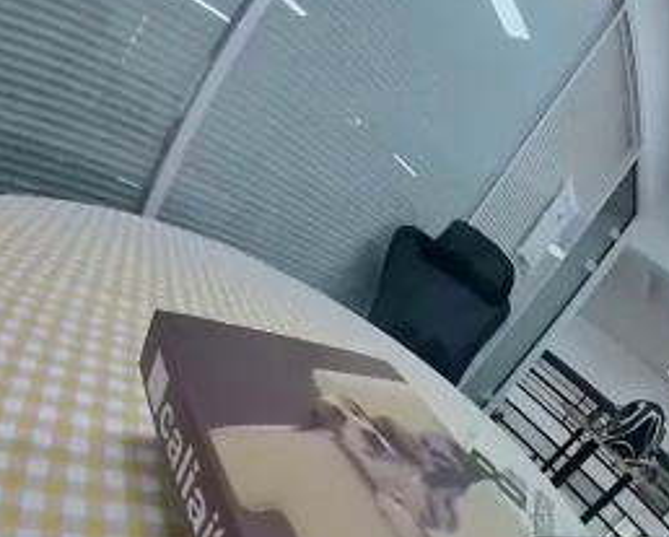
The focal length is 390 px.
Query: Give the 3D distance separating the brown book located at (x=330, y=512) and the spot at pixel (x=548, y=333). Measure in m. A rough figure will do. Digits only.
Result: 3.5
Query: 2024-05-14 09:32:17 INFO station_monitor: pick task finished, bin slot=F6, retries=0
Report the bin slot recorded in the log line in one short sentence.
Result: The bin slot recorded is F6.
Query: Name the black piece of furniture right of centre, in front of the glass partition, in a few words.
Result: an office chair with a headrest
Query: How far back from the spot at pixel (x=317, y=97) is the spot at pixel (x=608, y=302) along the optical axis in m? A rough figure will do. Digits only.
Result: 3.3
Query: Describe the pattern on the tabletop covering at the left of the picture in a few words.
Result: yellow, grey and white checks
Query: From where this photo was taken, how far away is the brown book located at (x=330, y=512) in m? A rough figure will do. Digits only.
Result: 0.1
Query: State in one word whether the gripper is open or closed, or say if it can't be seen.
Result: Unseen
